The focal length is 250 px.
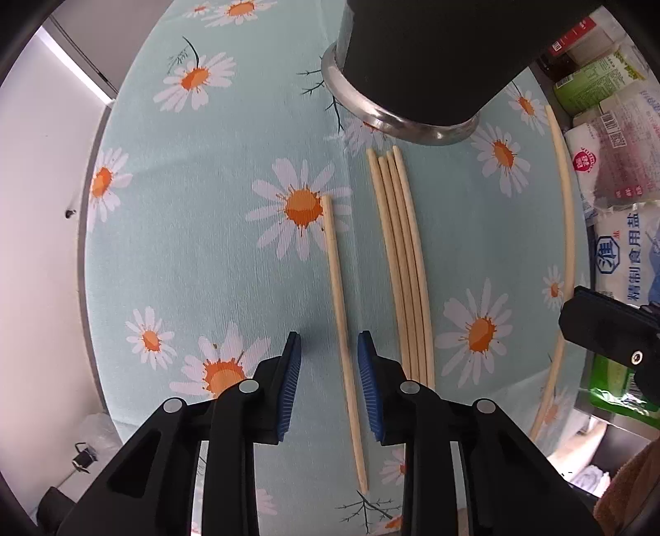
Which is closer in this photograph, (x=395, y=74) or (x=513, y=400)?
(x=395, y=74)

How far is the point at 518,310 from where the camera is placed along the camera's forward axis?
14.6cm

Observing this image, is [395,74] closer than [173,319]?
Yes

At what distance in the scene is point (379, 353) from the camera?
13.4 centimetres

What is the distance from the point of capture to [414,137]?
5.30 inches

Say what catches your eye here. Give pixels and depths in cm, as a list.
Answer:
- daisy cloth [186, 248]: 12.3 cm
- lone chopstick [340, 313]: 13.1 cm

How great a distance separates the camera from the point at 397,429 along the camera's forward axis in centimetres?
6.4

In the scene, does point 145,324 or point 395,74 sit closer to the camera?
point 395,74

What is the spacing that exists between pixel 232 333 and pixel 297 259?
0.173 ft

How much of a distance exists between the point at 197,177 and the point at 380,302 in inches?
4.91

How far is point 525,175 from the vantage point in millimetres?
148

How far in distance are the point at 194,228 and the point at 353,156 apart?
0.097 meters

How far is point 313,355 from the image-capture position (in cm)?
13.0

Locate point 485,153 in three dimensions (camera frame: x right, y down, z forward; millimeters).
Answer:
(110, -88, 143)

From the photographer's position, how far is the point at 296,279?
0.129 m

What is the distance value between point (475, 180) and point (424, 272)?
76 millimetres

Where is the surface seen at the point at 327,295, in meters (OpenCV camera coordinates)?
(-0.002, 0.010, 0.131)

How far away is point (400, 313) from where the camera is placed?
13.3cm
